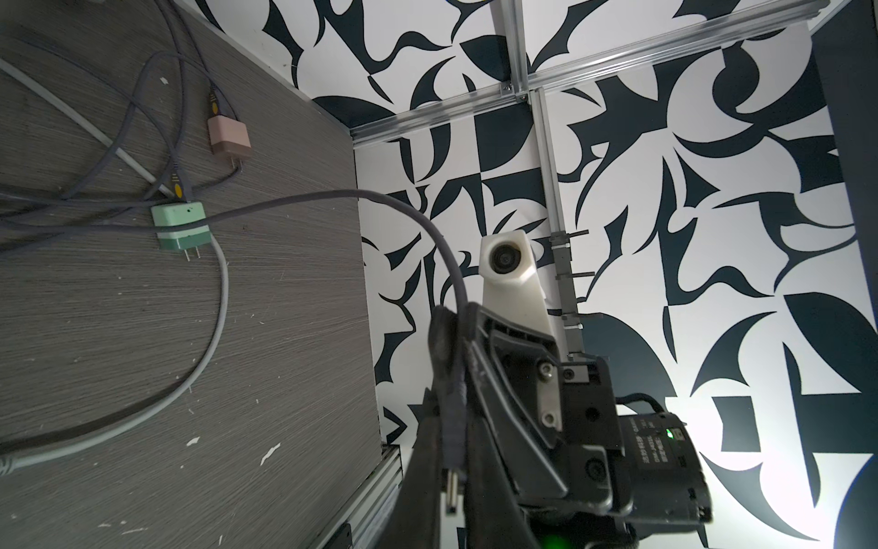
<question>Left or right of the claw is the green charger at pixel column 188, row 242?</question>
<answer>left</answer>
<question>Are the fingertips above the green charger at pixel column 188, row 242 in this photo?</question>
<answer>no</answer>
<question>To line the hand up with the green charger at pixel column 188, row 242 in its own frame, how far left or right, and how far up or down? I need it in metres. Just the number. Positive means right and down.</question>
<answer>-0.285, 0.043</answer>
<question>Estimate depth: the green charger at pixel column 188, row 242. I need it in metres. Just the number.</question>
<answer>0.336</answer>
